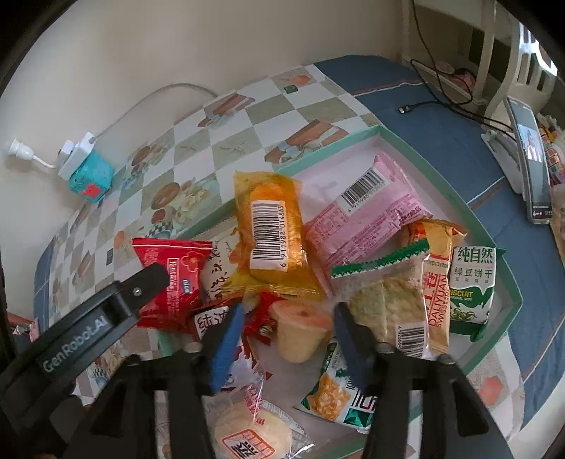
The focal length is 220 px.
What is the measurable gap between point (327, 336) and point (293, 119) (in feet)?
0.852

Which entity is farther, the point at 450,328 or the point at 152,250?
the point at 152,250

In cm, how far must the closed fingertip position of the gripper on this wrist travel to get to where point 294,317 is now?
0.8

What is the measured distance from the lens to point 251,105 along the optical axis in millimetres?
289

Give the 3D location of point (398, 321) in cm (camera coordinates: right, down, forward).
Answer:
(6.2, 4.0, 10.3)

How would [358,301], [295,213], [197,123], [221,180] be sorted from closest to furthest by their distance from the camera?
[358,301] < [295,213] < [221,180] < [197,123]

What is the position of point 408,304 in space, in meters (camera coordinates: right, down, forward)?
(0.067, 0.031, 0.103)

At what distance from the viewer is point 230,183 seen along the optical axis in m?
0.234

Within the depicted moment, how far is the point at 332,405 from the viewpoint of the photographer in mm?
113

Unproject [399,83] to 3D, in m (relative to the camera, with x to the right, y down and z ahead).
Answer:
(0.193, -0.282, 0.251)

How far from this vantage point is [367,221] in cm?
13.1

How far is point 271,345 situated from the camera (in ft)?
0.519

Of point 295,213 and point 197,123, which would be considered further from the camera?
point 197,123

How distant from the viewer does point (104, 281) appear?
23.8 centimetres

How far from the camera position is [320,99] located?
259 millimetres

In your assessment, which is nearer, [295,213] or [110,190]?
[295,213]

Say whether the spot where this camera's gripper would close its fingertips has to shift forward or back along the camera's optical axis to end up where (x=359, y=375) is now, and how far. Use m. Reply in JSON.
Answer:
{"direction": "back", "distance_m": 0.064}

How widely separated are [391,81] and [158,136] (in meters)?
0.439

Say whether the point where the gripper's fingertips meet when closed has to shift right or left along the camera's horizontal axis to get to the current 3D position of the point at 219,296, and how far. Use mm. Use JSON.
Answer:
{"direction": "left", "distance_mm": 54}

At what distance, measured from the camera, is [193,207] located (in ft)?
0.775

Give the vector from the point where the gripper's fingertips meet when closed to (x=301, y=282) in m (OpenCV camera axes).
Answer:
(0.010, -0.013, 0.020)

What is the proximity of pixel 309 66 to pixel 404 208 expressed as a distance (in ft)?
1.162

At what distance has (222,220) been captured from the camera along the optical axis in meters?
0.195

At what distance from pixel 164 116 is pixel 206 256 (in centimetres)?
34.8

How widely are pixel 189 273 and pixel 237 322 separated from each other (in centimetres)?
8.3

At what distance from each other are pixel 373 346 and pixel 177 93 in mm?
461

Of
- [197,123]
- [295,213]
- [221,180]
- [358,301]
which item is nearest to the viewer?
[358,301]
